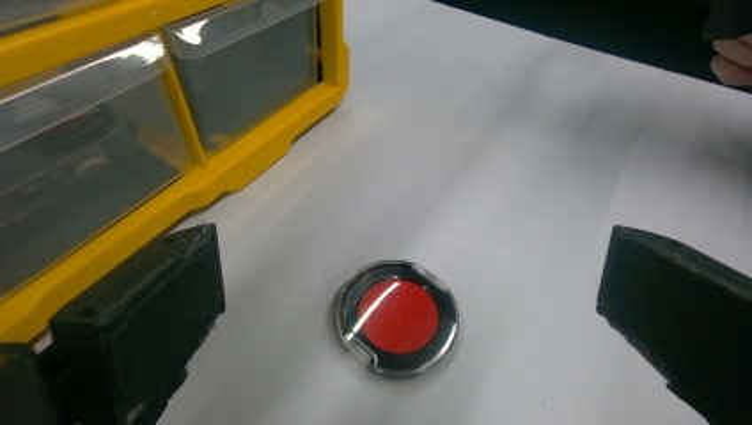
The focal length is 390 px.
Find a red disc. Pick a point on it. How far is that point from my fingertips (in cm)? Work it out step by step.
Where the fingertips would meet: pixel (408, 238), depth ≈ 11.4 cm
Red disc: pixel (398, 312), depth ≈ 19.6 cm
Ahead = object depth - fingertip depth = 19.6 - 11.4 = 8.2 cm
Right of the fingertips ≈ 0.2 cm
Down from the fingertips ≈ 4.3 cm
Distance = √(ahead² + right² + down²) = √(8.2² + 0.2² + 4.3²) = 9.3 cm
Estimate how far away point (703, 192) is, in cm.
28.4
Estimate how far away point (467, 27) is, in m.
0.440
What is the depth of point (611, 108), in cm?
34.8
